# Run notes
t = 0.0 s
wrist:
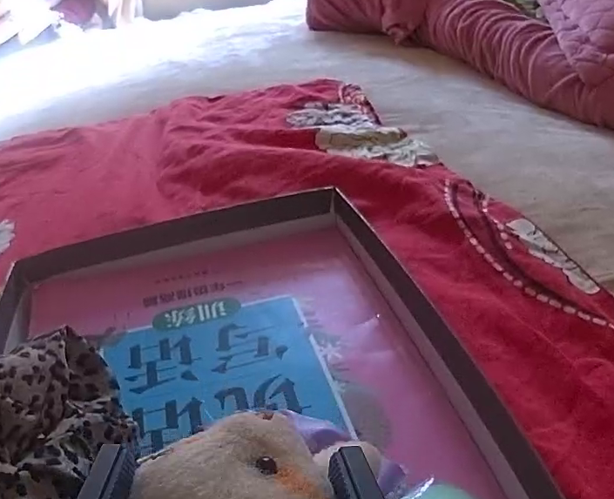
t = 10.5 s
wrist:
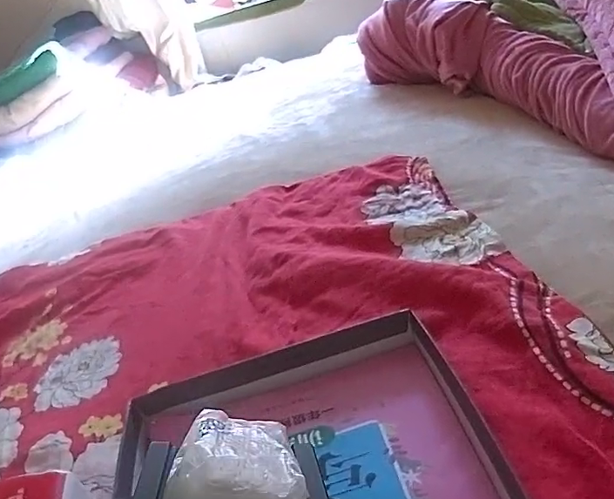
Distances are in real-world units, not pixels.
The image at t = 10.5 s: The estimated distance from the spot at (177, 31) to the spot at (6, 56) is 96.9 cm.
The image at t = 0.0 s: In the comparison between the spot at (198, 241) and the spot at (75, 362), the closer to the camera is the spot at (75, 362).
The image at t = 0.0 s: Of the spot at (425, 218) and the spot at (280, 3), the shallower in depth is the spot at (425, 218).
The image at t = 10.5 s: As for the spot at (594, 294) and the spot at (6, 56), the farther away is the spot at (6, 56).
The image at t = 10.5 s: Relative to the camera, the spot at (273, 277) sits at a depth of 53.1 cm.
